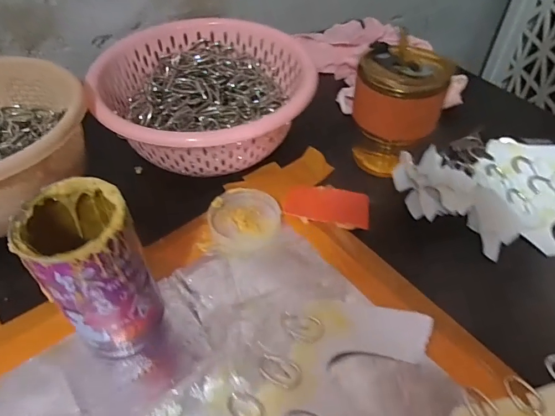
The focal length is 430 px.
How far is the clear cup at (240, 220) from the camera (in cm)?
39.6
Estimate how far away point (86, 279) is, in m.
0.258
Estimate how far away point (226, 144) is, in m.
0.440
